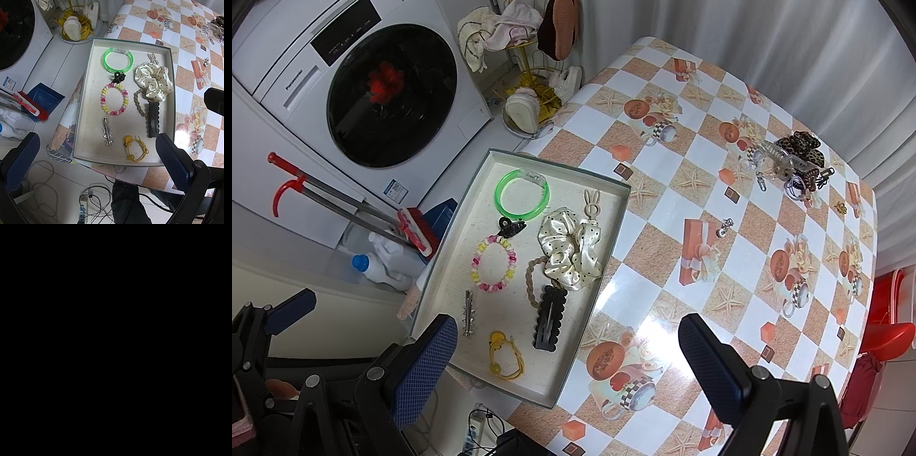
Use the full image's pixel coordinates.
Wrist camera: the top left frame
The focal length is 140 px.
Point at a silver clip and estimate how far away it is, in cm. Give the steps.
Location: (107, 131)
Opposite edges: (104, 117), (109, 145)
Size in the image = √((109 - 104)² + (145 - 117)²) = 28 px
True size ≈ 6.3 cm
Depth = focal length · true size / size in the image = 140 · 6.3 / 28 = 31.5 cm
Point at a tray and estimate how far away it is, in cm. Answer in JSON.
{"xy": [168, 97], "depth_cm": 31.0}
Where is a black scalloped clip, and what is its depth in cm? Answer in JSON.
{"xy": [153, 120], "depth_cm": 29.0}
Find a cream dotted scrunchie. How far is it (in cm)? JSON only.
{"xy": [154, 79], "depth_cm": 29.5}
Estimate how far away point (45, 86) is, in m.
0.97
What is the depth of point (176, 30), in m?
0.39
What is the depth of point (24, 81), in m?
0.94
